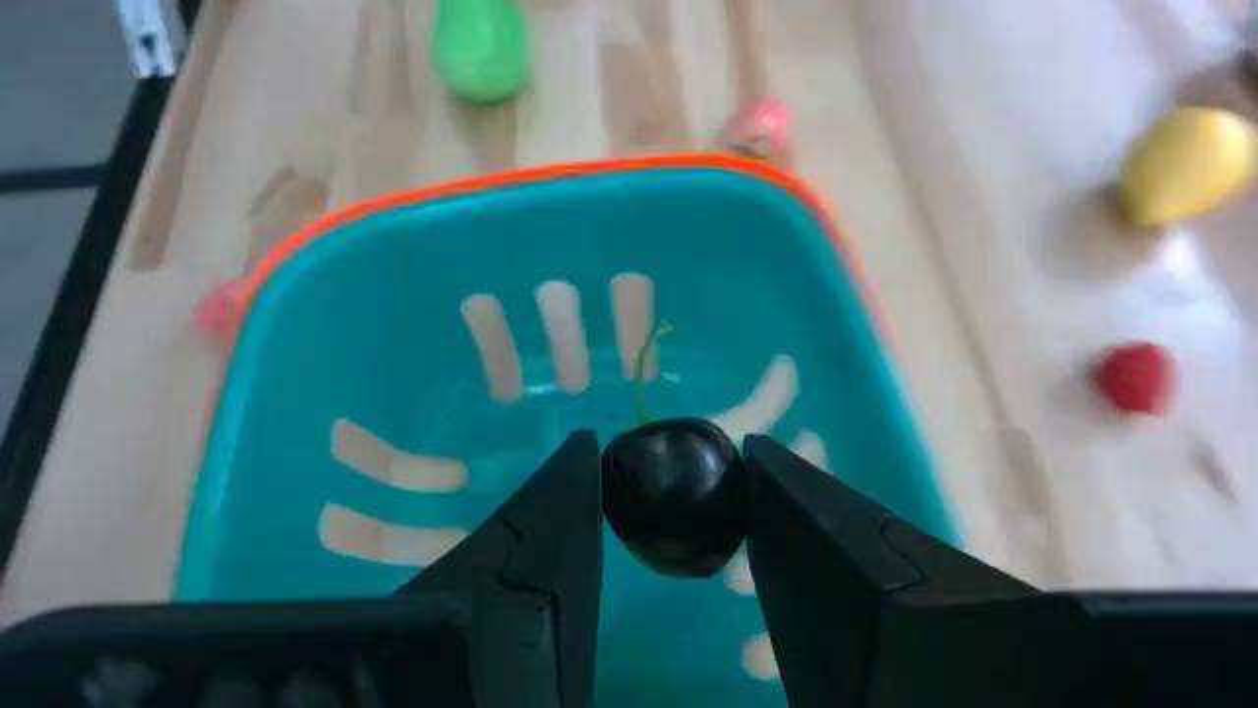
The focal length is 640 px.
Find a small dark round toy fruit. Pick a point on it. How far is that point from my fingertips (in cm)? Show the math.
Where the fingertips would meet: at (690, 463), depth ≈ 10.9 cm
Small dark round toy fruit: at (671, 498), depth ≈ 9.7 cm
Ahead = object depth − fingertip depth = 9.7 − 10.9 = -1.2 cm
Right of the fingertips ≈ -0.4 cm
Down from the fingertips ≈ 0.3 cm
Total distance = √(ahead² + right² + down²) = √((-1.2)² + (-0.4)² + 0.3²) = 1.3 cm
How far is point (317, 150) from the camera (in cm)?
32.0
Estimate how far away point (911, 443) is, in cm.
13.9
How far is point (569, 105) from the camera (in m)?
0.33
